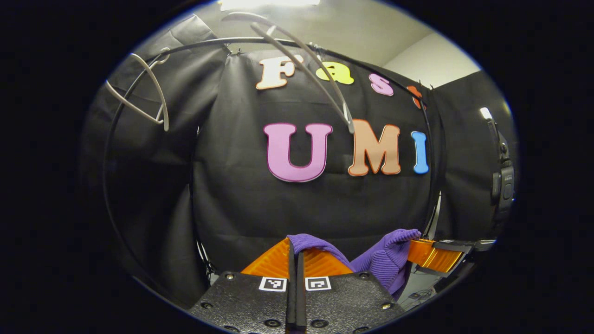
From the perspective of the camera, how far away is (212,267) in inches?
20.44

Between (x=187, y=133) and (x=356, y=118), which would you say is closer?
(x=187, y=133)

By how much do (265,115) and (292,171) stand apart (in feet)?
1.031

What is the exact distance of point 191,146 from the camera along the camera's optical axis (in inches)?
20.99

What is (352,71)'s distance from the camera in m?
0.701

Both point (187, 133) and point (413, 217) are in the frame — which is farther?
point (413, 217)

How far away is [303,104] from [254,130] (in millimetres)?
266

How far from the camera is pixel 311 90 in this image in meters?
0.648

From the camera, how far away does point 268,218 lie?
568 millimetres

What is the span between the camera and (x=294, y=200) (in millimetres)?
586

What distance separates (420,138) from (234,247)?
1.157 m

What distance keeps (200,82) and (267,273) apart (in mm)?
809

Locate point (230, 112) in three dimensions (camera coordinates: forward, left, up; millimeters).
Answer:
(602, 305, 307)

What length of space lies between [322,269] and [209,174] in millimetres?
618

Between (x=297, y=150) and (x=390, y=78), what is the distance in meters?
1.025

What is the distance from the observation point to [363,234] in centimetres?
58.0

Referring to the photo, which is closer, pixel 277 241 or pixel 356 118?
pixel 277 241

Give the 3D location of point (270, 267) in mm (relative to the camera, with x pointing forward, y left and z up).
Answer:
(82, 18, -78)

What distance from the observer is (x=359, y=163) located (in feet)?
1.980

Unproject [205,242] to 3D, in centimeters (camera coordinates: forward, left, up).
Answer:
(52.3, 42.2, -38.7)

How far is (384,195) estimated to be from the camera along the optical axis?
60.5cm
